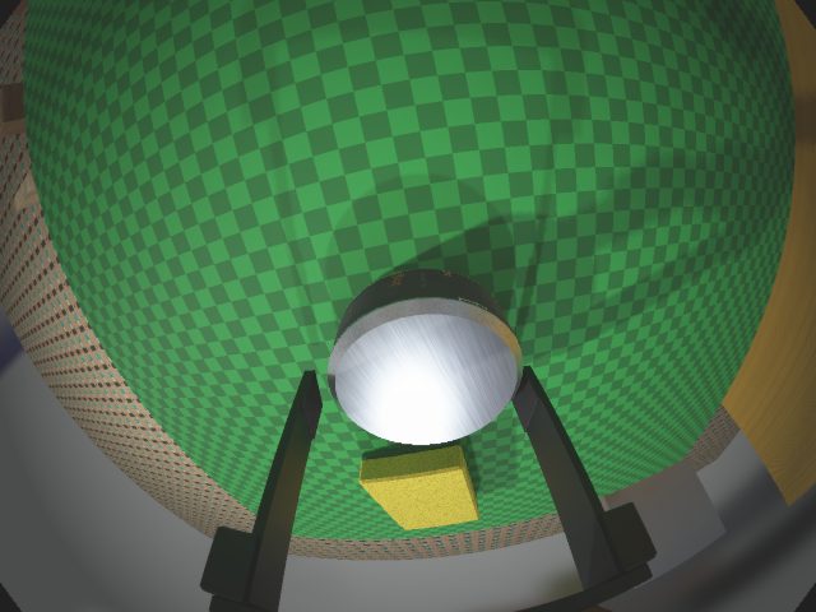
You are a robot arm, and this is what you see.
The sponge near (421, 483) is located 87 mm from the end effector's fingertips.
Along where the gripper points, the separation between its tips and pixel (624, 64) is 7 mm.
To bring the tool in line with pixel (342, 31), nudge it left.
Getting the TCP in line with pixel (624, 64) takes 92 mm to the right and 162 mm up.
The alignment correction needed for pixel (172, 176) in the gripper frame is 117 mm to the left and 109 mm up.
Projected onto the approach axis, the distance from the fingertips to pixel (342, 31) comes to 10 mm.
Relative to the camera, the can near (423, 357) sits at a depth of 114 mm.
